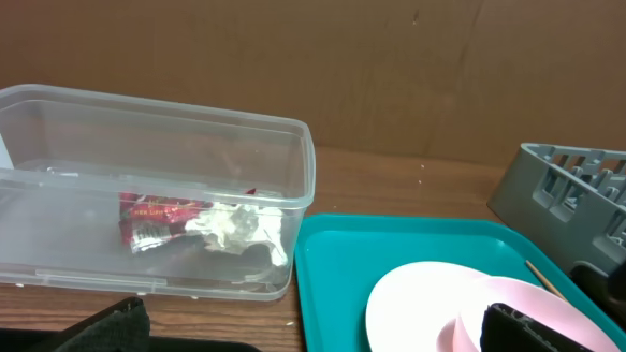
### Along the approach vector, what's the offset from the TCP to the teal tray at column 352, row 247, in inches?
The teal tray at column 352, row 247: 9.9 inches.

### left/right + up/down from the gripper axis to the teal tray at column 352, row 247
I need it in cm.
You'd move 4.0 centimeters right and 15.1 centimeters down.

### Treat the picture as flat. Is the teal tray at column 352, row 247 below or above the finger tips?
In the picture, the teal tray at column 352, row 247 is above the finger tips.

